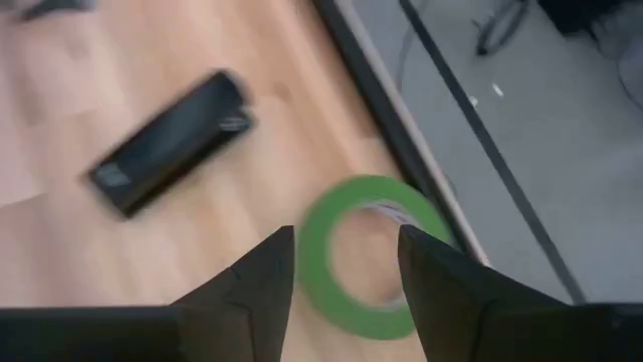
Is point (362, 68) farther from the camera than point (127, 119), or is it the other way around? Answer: point (362, 68)
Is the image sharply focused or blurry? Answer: Blurry
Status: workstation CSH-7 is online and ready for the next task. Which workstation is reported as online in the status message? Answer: CSH-7
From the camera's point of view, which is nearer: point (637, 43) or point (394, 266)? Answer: point (394, 266)
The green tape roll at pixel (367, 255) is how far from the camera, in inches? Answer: 10.3 in
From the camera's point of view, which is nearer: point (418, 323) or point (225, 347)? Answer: point (225, 347)
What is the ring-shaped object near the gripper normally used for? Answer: It is a roll of tape, normally used for sticking, sealing or masking surfaces.
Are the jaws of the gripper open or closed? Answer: Open
